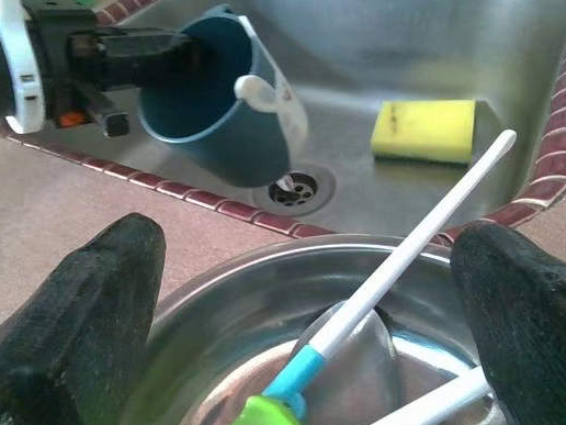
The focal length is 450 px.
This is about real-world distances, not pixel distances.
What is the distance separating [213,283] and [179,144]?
0.386ft

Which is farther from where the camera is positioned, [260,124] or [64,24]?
[260,124]

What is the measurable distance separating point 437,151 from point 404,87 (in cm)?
9.1

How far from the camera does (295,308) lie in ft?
0.470

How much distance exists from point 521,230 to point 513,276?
0.105 m

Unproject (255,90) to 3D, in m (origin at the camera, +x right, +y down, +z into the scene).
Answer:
(-0.015, -0.063, 0.230)

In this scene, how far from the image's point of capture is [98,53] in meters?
0.218

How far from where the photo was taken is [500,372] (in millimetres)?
82

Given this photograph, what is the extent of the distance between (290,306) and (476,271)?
6.7 cm

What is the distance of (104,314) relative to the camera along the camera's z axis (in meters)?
0.067

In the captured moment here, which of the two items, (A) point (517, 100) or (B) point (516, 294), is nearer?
(B) point (516, 294)

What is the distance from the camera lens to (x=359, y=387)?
126mm

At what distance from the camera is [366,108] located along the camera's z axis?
0.501 meters

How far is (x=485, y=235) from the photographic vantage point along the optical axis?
90 mm

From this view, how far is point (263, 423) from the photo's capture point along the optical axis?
11.5cm

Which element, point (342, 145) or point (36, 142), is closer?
point (36, 142)

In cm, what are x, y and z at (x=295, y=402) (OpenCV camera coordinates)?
(0.3, 5.2, 12.0)

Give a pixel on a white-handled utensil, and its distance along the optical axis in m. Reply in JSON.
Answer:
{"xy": [402, 253], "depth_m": 0.132}
